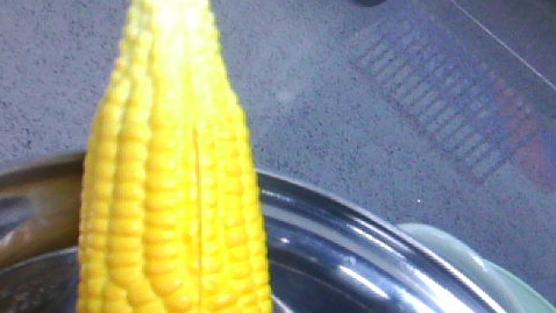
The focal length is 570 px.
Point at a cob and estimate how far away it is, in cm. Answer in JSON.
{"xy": [176, 307], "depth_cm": 11.5}
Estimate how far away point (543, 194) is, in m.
0.557
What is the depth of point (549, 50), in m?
0.817
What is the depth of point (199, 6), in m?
0.127
